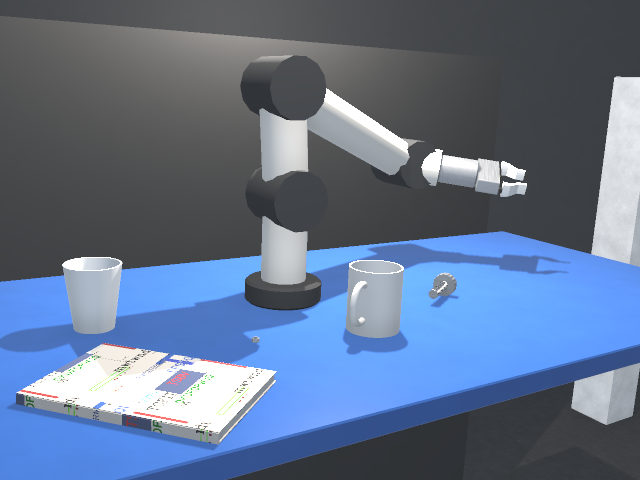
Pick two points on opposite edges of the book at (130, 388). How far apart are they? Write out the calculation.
Actual size ≈ 23.1 cm
Edge pixels: (49, 375), (251, 408)
Size in pixels = sqrt((251 - 49)^2 + (408 - 375)^2) = 205 px
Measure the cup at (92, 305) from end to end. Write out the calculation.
Actual size ≈ 11.0 cm
Edge pixels: (92, 257), (92, 333)
Size in pixels = 333 - 257 = 76 px
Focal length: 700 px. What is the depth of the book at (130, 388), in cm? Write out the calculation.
Distance from the camera = focal length * actual size / size in pixels = 700 * 23.1 / 205 = 78.9 cm
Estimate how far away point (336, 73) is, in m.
1.490
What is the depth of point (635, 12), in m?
3.542
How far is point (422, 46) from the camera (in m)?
3.380
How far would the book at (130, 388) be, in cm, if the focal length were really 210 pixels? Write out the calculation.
Distance from the camera = focal length * actual size / size in pixels = 210 * 23.1 / 205 = 23.7 cm
